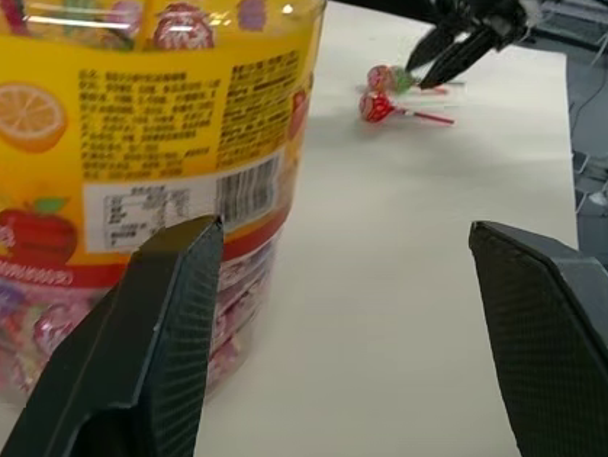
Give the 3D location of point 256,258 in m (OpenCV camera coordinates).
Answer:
(-0.016, 0.010, 0.192)

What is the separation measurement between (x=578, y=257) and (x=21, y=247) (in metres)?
0.13

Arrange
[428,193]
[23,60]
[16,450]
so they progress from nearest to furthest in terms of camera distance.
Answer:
[16,450], [23,60], [428,193]

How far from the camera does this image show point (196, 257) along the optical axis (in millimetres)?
83

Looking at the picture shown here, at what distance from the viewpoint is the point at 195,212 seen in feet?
0.51

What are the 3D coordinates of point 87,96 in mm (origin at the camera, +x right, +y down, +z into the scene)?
(-48, -29, 125)

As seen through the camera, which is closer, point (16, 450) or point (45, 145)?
point (16, 450)

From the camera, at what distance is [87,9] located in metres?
0.12

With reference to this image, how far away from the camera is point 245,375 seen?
0.24m

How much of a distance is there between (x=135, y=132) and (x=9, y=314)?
2.99 inches

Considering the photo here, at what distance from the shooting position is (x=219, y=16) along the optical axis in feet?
0.43

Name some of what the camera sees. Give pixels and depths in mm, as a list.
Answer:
- jar (86, 67): 121 mm

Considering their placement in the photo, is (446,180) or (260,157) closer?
(260,157)

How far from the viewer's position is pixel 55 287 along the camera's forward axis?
0.512 ft

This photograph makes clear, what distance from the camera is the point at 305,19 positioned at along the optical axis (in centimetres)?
15.3

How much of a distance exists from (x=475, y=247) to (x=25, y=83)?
99mm

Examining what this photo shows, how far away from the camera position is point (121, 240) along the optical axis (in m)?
0.15

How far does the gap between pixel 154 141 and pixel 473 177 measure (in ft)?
1.03
